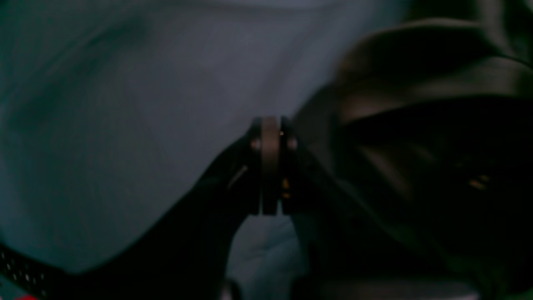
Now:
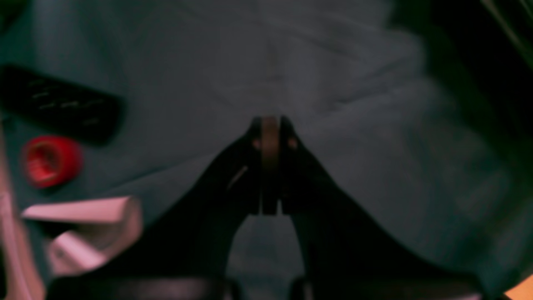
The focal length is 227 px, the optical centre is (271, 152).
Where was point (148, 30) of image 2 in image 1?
[72, 201]
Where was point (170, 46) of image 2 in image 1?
[95, 214]
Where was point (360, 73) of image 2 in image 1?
[274, 221]
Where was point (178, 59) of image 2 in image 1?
[105, 226]
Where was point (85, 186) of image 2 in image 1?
out of view
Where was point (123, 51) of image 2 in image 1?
[54, 223]
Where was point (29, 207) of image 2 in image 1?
out of view
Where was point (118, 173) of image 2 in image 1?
out of view
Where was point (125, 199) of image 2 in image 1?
out of view
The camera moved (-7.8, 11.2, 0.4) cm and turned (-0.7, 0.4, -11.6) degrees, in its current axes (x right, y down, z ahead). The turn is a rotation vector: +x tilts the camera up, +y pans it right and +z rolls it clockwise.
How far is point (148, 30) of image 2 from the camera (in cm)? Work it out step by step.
Match in image 1: (72, 201)
Lens distortion: small
With the camera's turn undone = (72, 201) rotated by (0.7, -0.4, 11.6) degrees = (64, 157)
Disparity in y = 157 - 30 = 127 px
Pixels from centre = 157 - 152 = 5 px
Depth = (focal length * move down - pixels from centre * move ahead) / disparity = (227 * 11.2 - 5 * 0.4) / 127 = (2542.4 - 2) / 127 = 2540.4 / 127 = 20.0 cm
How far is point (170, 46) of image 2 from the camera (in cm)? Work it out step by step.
Match in image 1: (95, 214)
Lens distortion: small
With the camera's turn undone = (95, 214) rotated by (0.7, -0.4, 11.6) degrees = (84, 175)
Disparity in y = 175 - 46 = 129 px
Pixels from centre = 175 - 152 = 23 px
Depth = (focal length * move down - pixels from centre * move ahead) / disparity = (227 * 11.2 - 23 * 0.4) / 129 = (2542.4 - 9.2) / 129 = 2533.2 / 129 = 19.6 cm
